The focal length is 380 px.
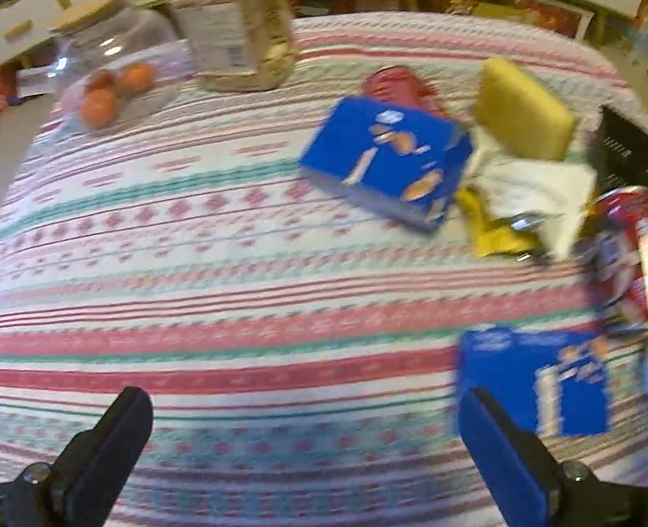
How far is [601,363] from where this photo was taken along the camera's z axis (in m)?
0.165

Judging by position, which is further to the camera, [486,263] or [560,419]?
[486,263]

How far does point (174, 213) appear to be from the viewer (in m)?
0.253

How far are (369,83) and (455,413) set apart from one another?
0.231 metres

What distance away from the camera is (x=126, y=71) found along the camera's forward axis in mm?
312

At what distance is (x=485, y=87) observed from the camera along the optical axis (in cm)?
26.0

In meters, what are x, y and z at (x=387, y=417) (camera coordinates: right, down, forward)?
(0.033, 0.077, 0.179)

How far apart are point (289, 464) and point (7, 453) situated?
0.200 meters

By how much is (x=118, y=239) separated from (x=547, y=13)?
4.590 feet

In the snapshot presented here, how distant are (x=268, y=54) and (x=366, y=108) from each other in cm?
12.3

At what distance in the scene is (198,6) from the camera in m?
0.242

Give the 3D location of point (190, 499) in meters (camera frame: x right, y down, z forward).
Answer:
(-0.068, 0.121, 0.160)

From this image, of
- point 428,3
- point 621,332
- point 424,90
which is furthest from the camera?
point 428,3

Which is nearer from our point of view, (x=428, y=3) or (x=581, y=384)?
(x=581, y=384)

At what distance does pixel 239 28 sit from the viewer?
25.9 cm

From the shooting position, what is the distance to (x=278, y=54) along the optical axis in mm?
306

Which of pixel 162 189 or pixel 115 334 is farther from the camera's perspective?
pixel 162 189

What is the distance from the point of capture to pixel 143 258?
235mm

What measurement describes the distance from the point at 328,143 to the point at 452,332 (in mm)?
140

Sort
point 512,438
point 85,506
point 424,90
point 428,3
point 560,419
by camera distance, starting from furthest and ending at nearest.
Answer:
point 428,3
point 424,90
point 560,419
point 512,438
point 85,506

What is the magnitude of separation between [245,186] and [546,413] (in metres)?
0.234

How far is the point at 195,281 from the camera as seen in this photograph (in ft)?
0.737

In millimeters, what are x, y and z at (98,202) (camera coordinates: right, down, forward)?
(-181, -52, 267)
